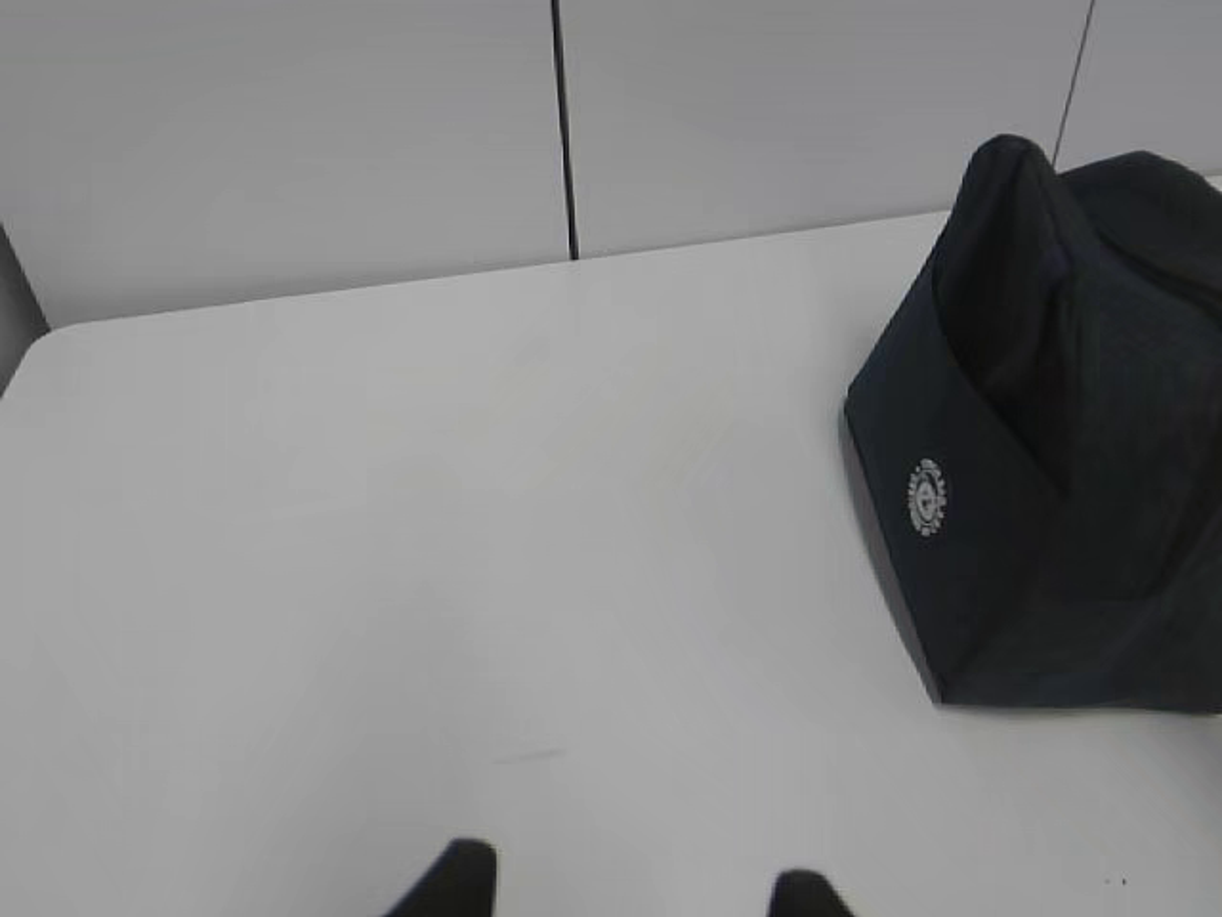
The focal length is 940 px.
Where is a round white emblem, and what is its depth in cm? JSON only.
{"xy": [927, 486], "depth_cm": 43.7}
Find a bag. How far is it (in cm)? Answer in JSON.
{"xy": [1033, 409], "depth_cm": 36.0}
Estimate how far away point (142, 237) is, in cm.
66.4
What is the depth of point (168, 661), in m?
0.452
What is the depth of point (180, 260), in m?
0.680
